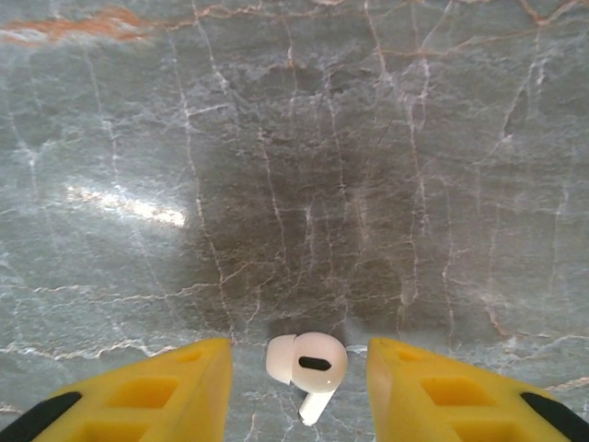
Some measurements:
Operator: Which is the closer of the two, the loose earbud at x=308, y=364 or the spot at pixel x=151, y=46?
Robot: spot at pixel x=151, y=46
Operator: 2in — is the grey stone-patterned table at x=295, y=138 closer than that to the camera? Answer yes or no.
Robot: No
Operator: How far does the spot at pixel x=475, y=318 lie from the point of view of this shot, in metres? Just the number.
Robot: 0.099
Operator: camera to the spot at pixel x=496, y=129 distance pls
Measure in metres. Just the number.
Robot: 0.080
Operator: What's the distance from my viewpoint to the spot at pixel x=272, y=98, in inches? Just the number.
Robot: 3.1
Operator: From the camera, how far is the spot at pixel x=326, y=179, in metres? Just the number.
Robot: 0.085
